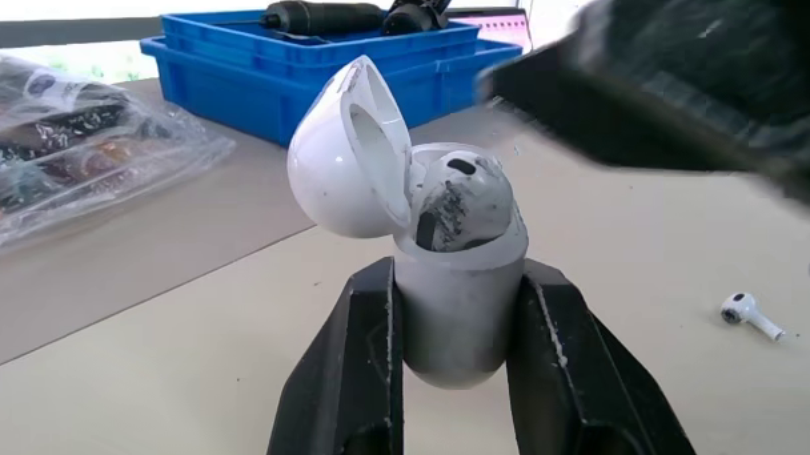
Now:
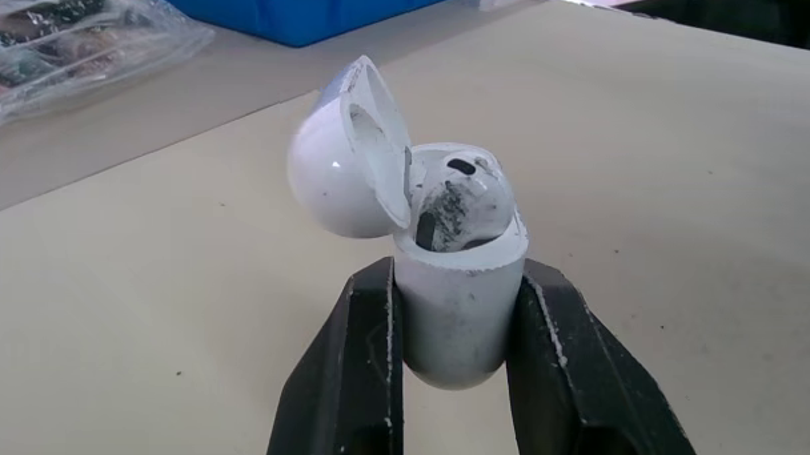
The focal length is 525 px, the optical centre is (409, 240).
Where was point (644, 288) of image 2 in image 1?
out of view
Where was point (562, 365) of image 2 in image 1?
on the gripper
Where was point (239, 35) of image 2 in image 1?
[259, 143]
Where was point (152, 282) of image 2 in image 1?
out of view
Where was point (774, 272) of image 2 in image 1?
out of view
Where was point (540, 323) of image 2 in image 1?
on the gripper
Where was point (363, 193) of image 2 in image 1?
moved
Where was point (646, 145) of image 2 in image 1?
[718, 297]
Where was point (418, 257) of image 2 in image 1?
moved
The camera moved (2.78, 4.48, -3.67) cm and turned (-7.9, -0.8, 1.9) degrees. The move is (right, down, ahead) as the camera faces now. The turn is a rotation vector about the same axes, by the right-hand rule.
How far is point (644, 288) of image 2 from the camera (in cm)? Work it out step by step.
Match in image 1: out of view, so can't triangulate
Depth by eye ≈ 21.1 cm
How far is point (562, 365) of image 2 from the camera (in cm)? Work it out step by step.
Match in image 1: it moves with the camera, so can't triangulate
Depth by eye ≈ 6.4 cm
